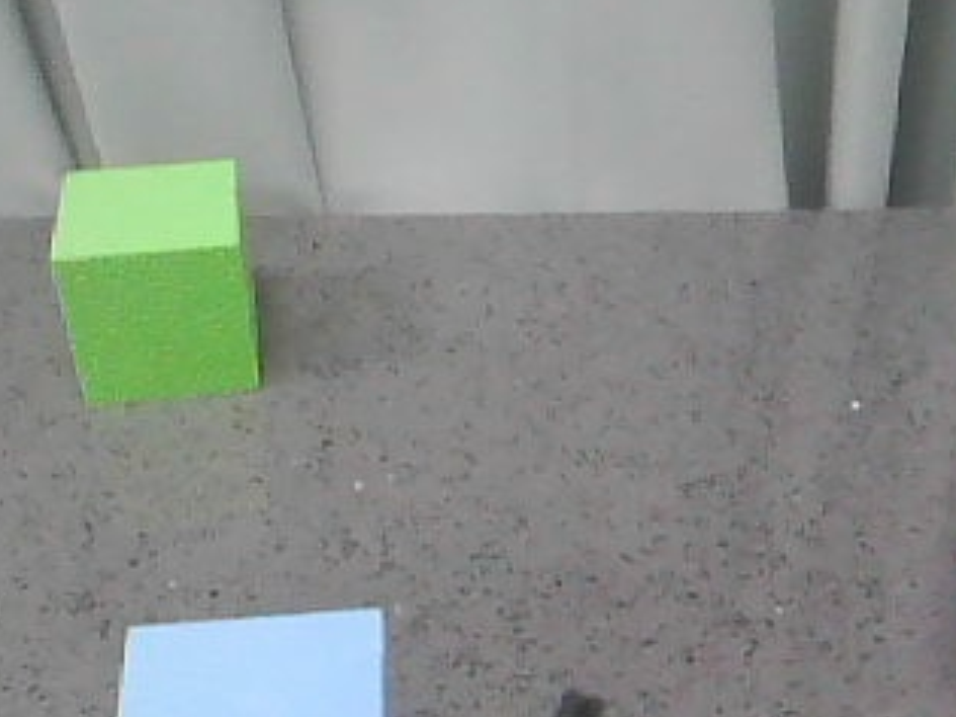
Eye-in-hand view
* **depth to the green cube:** 492 mm
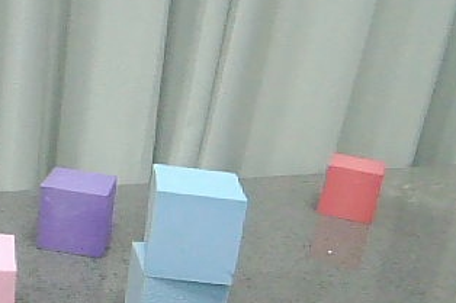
* **depth to the pebbled blue block located at <196, 215>:** 454 mm
